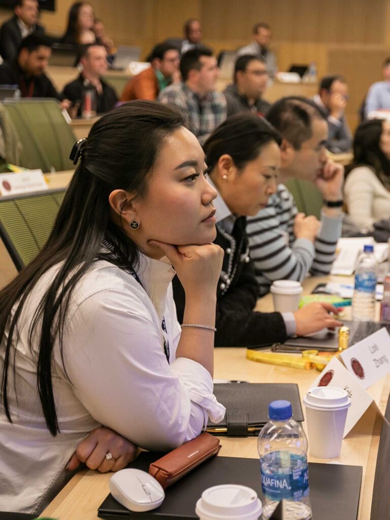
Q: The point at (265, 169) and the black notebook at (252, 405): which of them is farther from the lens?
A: the point at (265, 169)
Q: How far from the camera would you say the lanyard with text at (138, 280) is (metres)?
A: Its depth is about 1.818m.
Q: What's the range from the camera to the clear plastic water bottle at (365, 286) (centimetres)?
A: Depth: 257.9cm.
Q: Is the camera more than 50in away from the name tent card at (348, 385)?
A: yes
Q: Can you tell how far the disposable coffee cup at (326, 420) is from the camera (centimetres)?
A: The camera is 177.2cm from the disposable coffee cup at (326, 420).
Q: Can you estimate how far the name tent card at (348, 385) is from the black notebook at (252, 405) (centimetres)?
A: About 17.9cm, straight-line.
